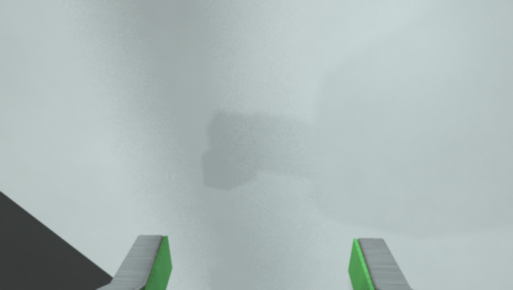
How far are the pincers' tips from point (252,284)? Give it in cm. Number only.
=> 6.5
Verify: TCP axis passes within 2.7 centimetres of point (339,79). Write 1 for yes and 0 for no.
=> 0
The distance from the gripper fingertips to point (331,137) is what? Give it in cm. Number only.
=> 5.0
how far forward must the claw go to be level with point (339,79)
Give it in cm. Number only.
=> 2.2
